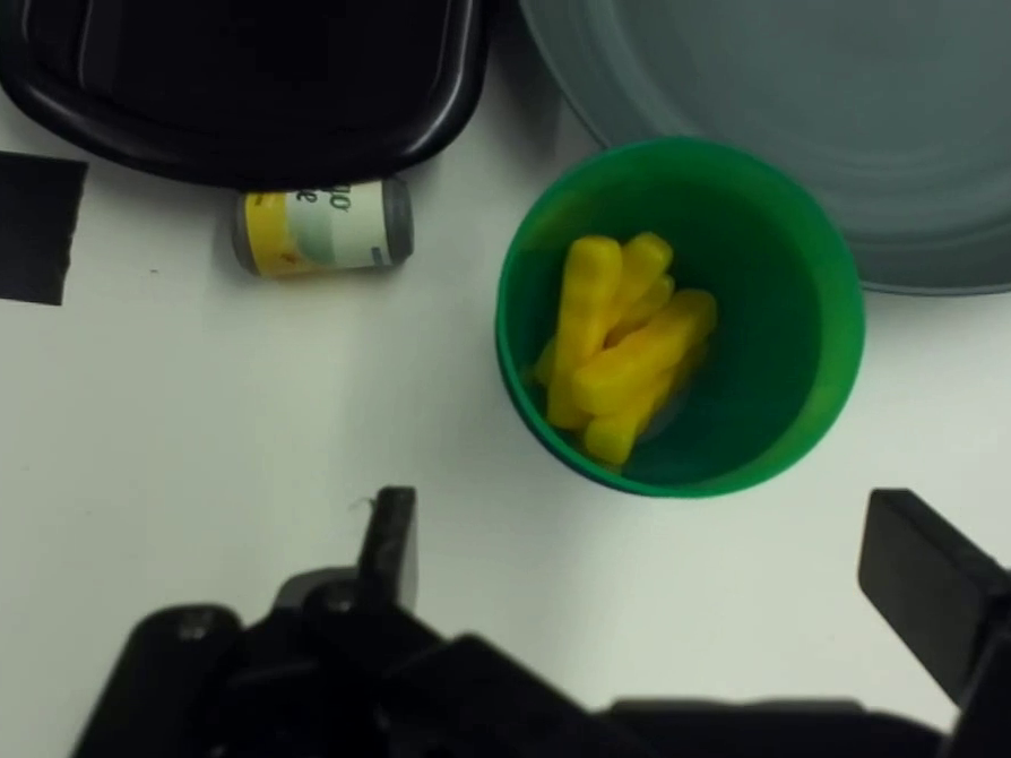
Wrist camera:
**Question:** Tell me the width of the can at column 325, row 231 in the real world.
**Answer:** 26 millimeters

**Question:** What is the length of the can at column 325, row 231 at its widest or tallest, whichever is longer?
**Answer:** 54 millimeters

